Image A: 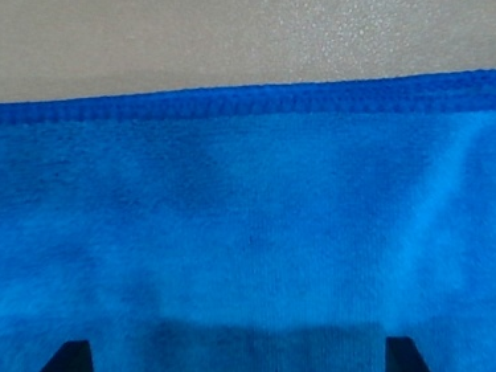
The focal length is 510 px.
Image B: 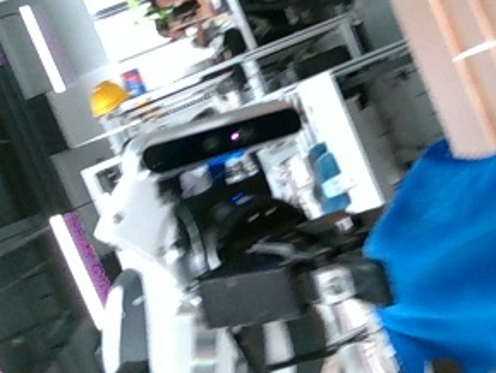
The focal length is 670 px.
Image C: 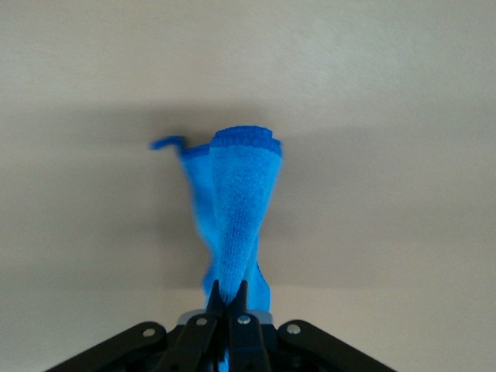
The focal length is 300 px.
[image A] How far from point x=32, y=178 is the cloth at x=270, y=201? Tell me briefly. Straight-line distance, the cloth at x=270, y=201 to point x=32, y=178: 7.1 cm.
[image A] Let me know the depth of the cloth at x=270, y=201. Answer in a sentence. The z-distance from the camera to the cloth at x=270, y=201 is 15.2 cm.
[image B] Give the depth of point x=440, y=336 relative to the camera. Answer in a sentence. The image puts point x=440, y=336 at a depth of 33.4 cm.
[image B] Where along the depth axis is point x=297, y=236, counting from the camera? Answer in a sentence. The distance from the camera to point x=297, y=236 comes out to 39.2 cm.
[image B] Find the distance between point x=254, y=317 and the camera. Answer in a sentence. The image puts point x=254, y=317 at a depth of 37.1 cm.
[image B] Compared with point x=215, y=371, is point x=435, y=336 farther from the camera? no
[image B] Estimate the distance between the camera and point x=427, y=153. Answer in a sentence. From the lens, point x=427, y=153 is about 41.2 cm away.
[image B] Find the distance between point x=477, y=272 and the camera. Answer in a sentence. The image puts point x=477, y=272 at a depth of 32.4 cm.
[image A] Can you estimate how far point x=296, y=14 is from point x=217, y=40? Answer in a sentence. In the real scene, point x=217, y=40 and point x=296, y=14 are separated by 2.5 cm, point to point.
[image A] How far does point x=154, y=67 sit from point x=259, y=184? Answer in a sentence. Point x=259, y=184 and point x=154, y=67 sit about 4.7 cm from each other.
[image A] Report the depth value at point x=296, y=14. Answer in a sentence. The camera is separated from point x=296, y=14 by 14.8 cm.
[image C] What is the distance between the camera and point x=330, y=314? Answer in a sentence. The z-distance from the camera to point x=330, y=314 is 29.3 cm.
